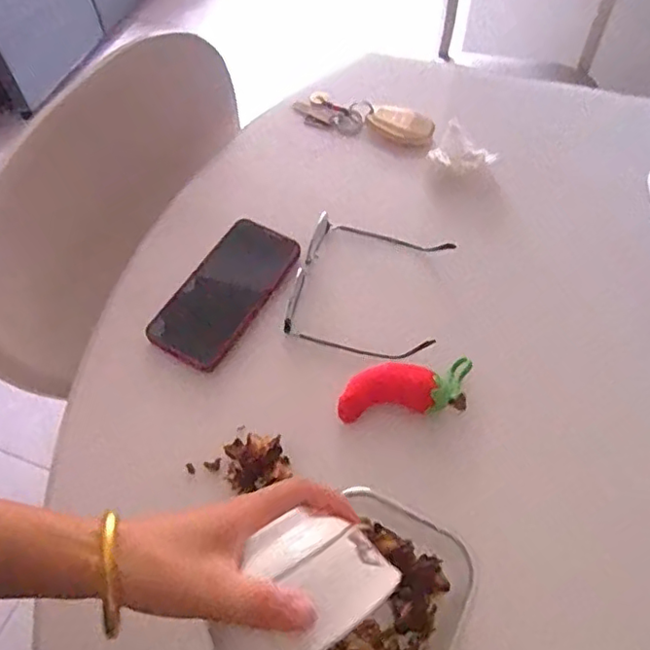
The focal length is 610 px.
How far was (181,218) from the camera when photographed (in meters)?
0.663

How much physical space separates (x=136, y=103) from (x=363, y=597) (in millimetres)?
550

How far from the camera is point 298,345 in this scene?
0.580 metres

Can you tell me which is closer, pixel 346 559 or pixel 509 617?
pixel 346 559

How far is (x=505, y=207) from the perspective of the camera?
0.666 m

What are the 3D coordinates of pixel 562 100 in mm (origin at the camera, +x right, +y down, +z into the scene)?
(297, -280, 749)

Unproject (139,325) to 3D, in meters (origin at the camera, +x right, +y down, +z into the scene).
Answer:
(-0.177, 0.000, 0.581)

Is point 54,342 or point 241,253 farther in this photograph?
point 54,342

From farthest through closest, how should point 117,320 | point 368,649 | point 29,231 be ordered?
point 29,231 > point 117,320 > point 368,649

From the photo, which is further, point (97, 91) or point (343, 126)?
point (343, 126)

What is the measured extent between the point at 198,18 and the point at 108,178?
6.194 ft

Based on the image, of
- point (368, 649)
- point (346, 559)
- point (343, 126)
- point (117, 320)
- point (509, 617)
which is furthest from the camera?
point (343, 126)

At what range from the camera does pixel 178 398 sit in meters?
0.554

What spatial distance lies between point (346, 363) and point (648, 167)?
0.434 meters

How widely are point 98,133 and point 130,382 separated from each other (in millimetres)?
276

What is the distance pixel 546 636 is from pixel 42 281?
613mm

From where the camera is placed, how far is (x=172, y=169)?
0.711 metres

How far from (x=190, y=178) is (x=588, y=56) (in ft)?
3.288

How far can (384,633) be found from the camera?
0.449 m

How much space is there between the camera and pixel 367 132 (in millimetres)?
727

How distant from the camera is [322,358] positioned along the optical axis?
1.887ft

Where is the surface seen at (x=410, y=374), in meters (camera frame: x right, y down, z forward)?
(0.075, 0.043, 0.531)

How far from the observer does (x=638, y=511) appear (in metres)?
0.524
